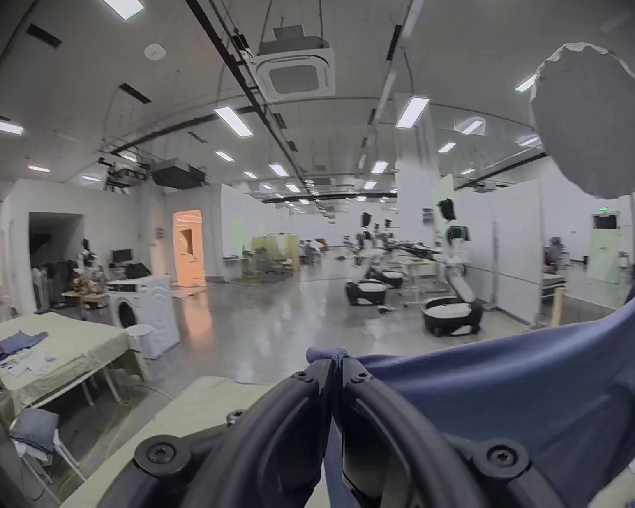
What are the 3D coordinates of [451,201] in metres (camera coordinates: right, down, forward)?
(1.527, -0.618, 2.348)

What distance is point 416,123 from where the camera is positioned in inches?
219.81

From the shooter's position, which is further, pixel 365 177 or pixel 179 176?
pixel 365 177

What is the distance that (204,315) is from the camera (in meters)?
3.768

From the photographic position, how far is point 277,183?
8.297 m

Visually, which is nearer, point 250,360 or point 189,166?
point 250,360

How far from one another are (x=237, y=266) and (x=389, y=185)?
20.023 feet

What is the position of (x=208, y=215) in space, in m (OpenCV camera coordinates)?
(-3.513, -1.256, 6.977)

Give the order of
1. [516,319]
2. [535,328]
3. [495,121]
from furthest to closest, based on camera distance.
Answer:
[495,121] → [516,319] → [535,328]

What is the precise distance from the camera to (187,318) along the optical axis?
3564 mm

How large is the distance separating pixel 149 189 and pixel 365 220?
685.4 centimetres

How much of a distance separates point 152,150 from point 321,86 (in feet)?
20.051

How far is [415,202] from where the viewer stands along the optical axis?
18.952ft

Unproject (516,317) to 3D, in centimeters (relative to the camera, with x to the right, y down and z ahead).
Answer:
(264.3, 84.6, 227.6)

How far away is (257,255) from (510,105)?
951.1 cm

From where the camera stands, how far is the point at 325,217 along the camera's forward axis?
8396mm

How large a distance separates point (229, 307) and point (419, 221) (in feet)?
16.421

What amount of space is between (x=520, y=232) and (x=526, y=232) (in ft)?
0.373

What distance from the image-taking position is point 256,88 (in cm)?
319.7

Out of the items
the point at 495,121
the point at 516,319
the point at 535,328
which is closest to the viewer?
the point at 535,328

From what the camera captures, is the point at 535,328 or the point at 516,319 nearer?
the point at 535,328

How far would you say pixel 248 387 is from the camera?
0.979m

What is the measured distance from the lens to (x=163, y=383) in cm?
156.9
